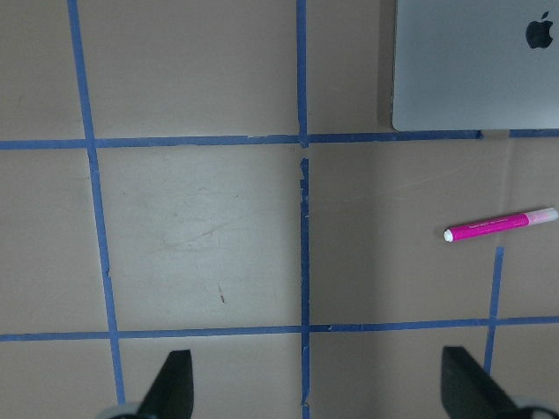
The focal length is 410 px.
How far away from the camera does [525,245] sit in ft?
1.632

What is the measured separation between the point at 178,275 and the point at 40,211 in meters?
0.174

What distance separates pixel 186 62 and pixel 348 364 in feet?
1.368

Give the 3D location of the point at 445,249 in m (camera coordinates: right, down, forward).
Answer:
(0.203, 0.049, 0.496)

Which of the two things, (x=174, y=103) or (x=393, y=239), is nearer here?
(x=174, y=103)

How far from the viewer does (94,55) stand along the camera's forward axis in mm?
433

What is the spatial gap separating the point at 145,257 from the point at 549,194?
1.605 feet

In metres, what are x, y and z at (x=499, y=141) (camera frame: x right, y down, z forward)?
(0.253, -0.079, 0.465)

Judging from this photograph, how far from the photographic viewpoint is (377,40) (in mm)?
435

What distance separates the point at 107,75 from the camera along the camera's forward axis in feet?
1.438

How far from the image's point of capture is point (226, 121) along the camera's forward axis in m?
0.453

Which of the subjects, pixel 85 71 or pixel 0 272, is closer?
pixel 85 71

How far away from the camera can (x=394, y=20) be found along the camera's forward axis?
0.431 m

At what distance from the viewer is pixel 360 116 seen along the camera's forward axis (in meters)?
0.454

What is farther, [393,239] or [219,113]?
[393,239]

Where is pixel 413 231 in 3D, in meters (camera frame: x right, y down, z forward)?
(0.162, 0.027, 0.489)

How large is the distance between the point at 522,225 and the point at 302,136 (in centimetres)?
28.0

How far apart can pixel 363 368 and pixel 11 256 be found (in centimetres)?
45.6

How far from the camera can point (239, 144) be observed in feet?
1.506

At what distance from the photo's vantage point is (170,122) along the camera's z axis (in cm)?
45.1

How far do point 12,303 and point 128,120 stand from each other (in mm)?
269
